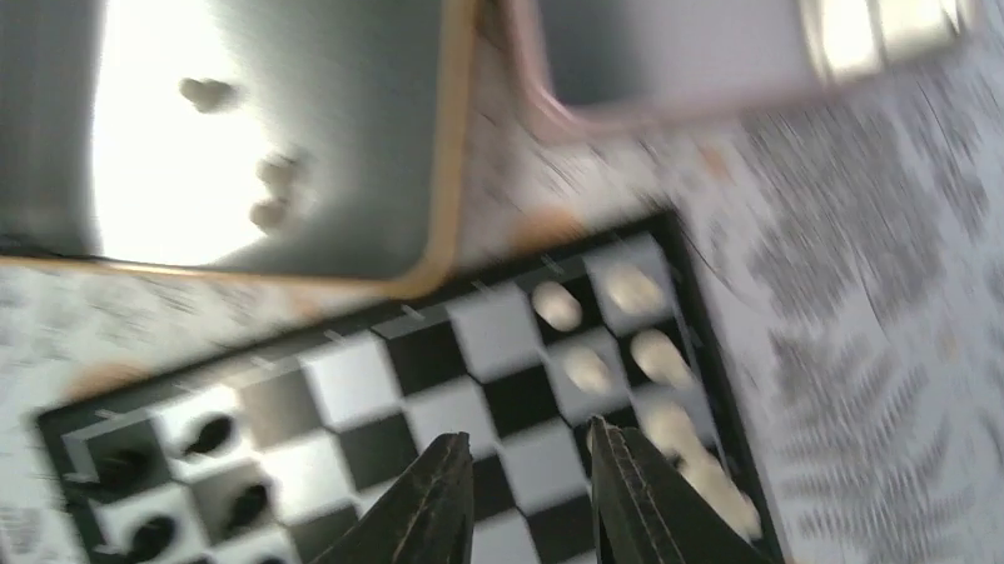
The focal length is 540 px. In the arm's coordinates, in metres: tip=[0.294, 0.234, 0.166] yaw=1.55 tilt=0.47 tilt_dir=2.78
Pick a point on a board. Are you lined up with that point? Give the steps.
Board: at (341, 394)
Going straight down, the gripper lands at: (495, 349)
Gap right in the picture ≈ -0.066 m
Gap up in the picture ≈ -0.017 m
Picture right, in the arm's axes = (cos(yaw), sin(yaw)) = (cos(1.55), sin(1.55)) = (0.021, 1.000)
Picture up, in the arm's axes = (-sin(yaw), cos(yaw)) = (-1.000, 0.021)
Move = gap right × picture right + gap up × picture up = -0.066 × (0.021, 1.000) + (-0.017) × (-1.000, 0.021) = (0.016, -0.066) m
New position = tip + move = (0.294, 0.234) + (0.016, -0.066) = (0.310, 0.168) m
Length of the move = √(0.016² + (-0.066)²) = 0.068 m
Lined up (within 0.02 m)? 0.068 ≥ 0.02, so no
